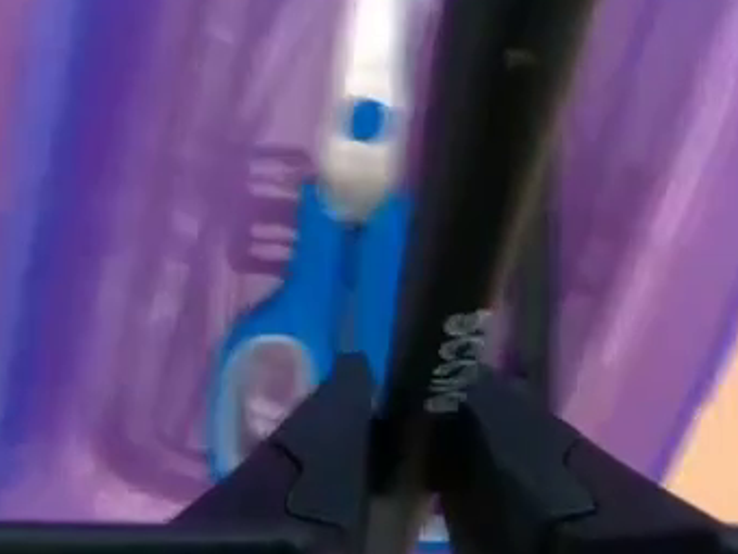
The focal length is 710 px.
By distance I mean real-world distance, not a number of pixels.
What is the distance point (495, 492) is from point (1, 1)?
0.172 m

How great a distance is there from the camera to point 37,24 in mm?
172

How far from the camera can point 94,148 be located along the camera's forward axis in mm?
178

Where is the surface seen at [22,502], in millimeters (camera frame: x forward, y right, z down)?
(197, -100, 65)

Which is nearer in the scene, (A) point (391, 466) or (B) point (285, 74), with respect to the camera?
(A) point (391, 466)

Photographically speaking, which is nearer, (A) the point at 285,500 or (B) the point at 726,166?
(A) the point at 285,500

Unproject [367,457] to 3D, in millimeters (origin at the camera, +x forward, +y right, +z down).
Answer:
(73, 0, 19)

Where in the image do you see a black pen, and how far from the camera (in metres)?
[482, 124], 0.059 metres

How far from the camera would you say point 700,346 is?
182mm

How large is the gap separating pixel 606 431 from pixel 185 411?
0.113 m

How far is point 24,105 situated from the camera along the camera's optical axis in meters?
0.177

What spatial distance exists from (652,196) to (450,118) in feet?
0.425

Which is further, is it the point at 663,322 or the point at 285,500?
the point at 663,322

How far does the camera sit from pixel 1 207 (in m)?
0.184

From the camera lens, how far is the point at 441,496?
0.094m

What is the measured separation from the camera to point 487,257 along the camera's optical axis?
68mm

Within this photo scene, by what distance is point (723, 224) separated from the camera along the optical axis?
175mm
